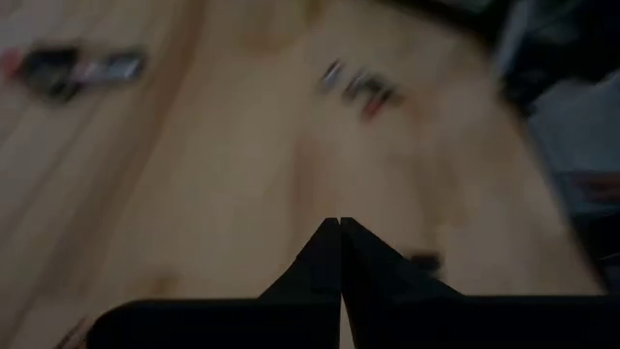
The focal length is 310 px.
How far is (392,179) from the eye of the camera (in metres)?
0.301

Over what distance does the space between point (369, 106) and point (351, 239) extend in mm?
290

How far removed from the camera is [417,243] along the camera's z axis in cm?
26.9

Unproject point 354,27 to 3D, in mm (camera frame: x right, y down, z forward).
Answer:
(59, -211, 440)

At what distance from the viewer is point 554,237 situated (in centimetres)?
33.7

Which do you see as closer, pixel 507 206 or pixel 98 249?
pixel 98 249

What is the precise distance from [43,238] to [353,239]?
19.3 centimetres

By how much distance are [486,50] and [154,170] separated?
0.588 metres

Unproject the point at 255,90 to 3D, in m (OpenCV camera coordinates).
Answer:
(-0.055, -0.084, 0.305)

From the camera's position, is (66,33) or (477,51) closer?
(66,33)

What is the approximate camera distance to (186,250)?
0.203 metres

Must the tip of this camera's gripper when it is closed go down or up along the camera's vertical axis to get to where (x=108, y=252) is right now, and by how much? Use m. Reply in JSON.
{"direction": "down", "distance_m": 0.026}

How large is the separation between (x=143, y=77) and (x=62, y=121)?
0.074m

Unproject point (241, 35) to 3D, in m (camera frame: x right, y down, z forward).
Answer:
(-0.078, -0.157, 0.345)

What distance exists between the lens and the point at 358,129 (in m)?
0.325

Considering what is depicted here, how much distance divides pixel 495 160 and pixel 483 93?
139 millimetres

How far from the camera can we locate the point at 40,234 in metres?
0.180

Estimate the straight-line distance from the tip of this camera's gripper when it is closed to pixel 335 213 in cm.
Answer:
14.9

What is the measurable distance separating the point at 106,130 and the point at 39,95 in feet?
0.176

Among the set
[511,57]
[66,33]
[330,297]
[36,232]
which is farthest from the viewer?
[511,57]

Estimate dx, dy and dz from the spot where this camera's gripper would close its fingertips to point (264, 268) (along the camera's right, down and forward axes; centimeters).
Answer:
(-4.2, 4.3, 10.4)

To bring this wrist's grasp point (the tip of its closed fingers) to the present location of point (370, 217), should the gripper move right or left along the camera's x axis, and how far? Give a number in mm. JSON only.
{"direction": "right", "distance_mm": 40}

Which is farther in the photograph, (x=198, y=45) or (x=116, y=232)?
(x=198, y=45)

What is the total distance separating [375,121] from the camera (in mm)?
342

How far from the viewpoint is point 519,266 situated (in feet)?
0.972

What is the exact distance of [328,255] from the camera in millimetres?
75

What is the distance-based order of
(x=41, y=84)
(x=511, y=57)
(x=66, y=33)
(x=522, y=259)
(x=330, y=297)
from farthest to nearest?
1. (x=511, y=57)
2. (x=522, y=259)
3. (x=66, y=33)
4. (x=41, y=84)
5. (x=330, y=297)
